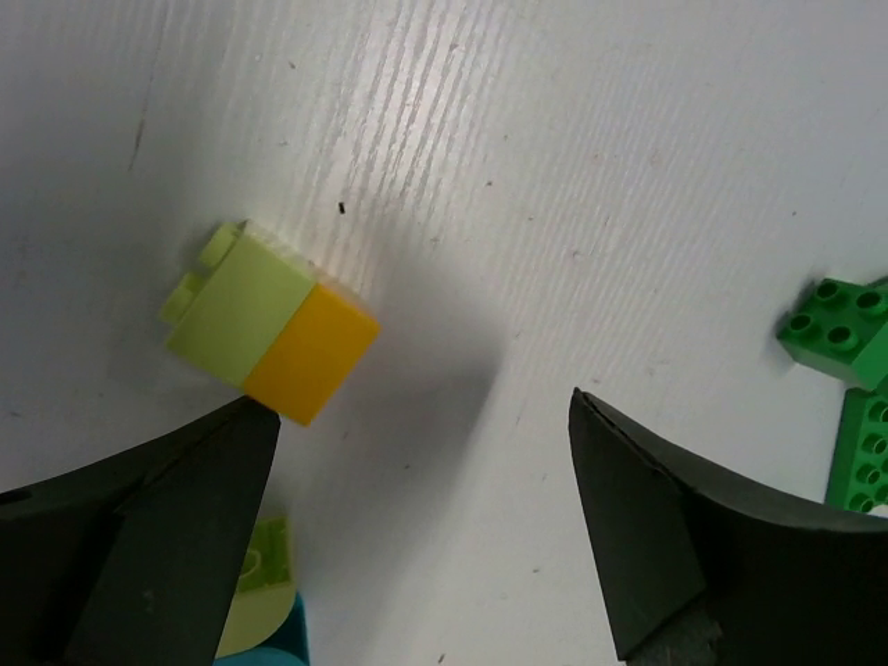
estimated width of the yellow brick at column 325, row 339 ... 2 cm
the lime-and-orange brick at column 260, row 322 range from camera ... 12 cm
the yellow brick at column 325, row 339 long side ... 3 cm
